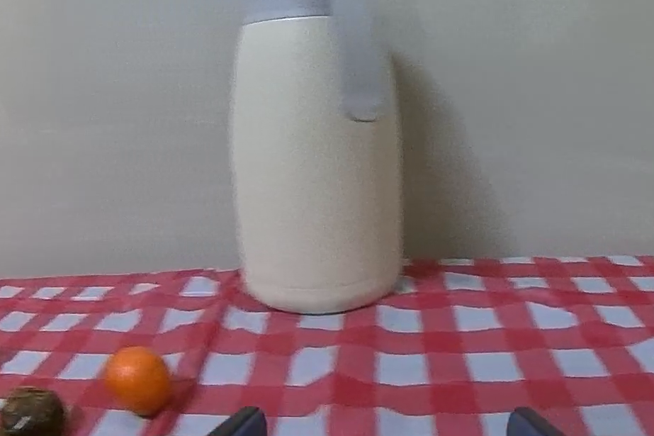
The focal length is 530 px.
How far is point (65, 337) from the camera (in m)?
0.351
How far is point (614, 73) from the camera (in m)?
0.446
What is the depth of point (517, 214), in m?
0.498
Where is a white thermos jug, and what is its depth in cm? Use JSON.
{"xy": [314, 123], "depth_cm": 33.2}
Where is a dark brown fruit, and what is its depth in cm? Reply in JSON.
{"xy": [34, 417], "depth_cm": 23.1}
